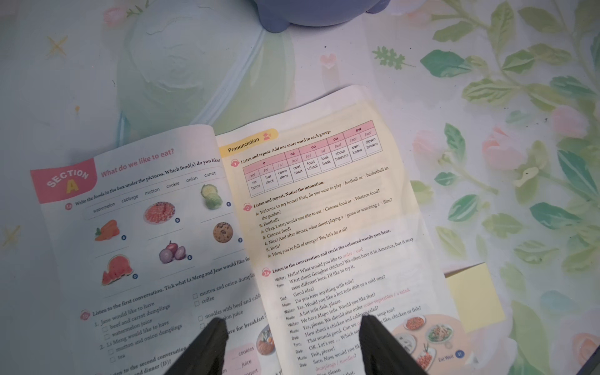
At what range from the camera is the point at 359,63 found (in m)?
0.223

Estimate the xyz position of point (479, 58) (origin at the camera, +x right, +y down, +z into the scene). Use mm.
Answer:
(199, -138, 226)

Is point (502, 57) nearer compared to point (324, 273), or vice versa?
point (324, 273)

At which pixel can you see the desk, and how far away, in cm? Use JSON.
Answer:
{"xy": [487, 82], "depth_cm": 22.3}

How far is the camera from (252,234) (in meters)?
0.199

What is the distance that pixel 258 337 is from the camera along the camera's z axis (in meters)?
0.189

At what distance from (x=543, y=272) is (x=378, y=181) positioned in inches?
6.95

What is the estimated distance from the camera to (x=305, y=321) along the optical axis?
0.189 metres

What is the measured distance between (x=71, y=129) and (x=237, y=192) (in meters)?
0.187

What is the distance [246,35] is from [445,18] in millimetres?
220

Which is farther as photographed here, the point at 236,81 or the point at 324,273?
the point at 236,81

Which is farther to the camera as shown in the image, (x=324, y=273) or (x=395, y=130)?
(x=395, y=130)

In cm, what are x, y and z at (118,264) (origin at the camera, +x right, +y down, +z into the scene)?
(-16.7, 6.0, 19.8)

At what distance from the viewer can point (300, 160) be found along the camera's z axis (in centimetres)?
20.7

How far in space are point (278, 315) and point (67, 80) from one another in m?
0.318

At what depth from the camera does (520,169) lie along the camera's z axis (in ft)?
0.692

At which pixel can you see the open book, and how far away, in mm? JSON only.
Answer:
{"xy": [325, 210], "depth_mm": 198}

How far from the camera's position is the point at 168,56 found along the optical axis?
0.226 meters

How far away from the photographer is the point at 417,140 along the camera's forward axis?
0.697 ft
